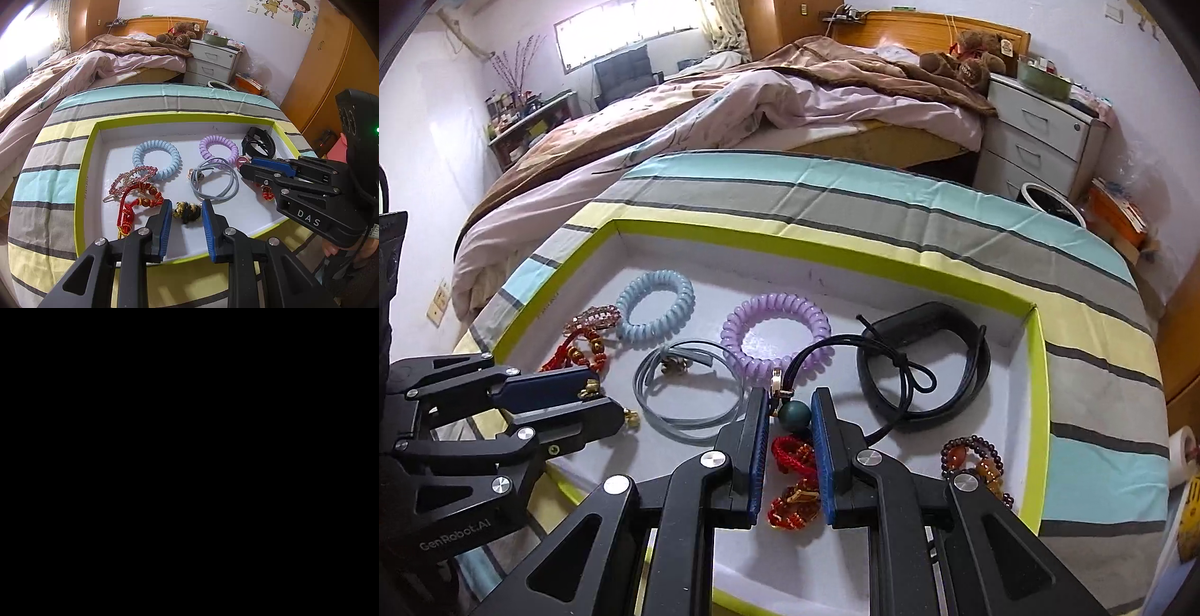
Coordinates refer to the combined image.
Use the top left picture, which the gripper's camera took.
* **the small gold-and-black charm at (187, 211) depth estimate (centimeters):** 12
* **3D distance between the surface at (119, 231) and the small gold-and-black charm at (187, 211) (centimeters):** 6
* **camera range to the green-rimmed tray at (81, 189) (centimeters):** 10
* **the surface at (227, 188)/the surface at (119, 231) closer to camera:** surface at (119, 231)
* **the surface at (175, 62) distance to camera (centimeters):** 86
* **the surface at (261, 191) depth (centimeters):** 16
